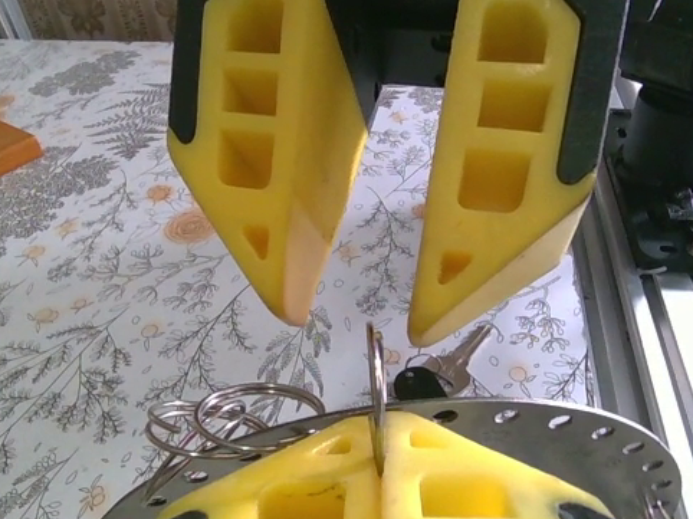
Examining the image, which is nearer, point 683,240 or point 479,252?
point 479,252

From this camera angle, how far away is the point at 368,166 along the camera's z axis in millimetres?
438

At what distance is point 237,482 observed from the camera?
7.2 centimetres

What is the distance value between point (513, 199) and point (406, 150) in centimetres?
36.8

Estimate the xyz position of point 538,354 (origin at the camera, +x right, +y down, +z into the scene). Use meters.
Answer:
(0.100, 0.049, 0.290)

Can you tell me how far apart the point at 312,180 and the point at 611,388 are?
22.8 cm

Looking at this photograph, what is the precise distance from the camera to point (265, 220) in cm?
9.9

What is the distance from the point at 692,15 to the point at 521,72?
0.28 metres

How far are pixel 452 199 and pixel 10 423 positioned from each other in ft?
0.92

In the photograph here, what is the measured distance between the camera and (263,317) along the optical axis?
0.32 m

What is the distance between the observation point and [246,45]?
104 millimetres

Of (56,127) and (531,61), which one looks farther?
(56,127)

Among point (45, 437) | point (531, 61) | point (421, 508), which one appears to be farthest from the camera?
point (45, 437)

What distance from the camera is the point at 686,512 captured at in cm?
22.5

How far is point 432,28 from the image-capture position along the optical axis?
0.13 m

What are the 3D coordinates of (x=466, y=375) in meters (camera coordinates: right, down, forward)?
(0.061, 0.058, 0.281)

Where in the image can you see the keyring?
(377, 390)

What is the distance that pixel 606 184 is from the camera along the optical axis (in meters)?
0.39
